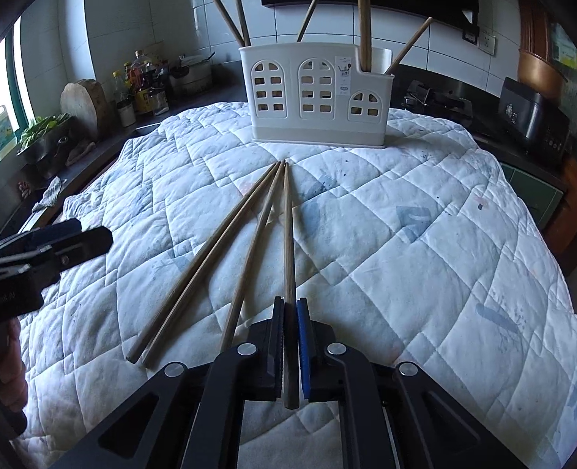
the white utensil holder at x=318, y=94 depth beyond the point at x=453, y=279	10.9cm
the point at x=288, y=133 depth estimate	30.5cm
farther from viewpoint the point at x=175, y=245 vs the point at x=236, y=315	the point at x=175, y=245
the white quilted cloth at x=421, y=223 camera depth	19.1cm
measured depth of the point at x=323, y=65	22.5cm
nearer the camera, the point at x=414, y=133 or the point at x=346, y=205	the point at x=346, y=205
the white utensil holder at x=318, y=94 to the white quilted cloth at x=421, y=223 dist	19.7cm
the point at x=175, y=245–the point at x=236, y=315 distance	9.4cm
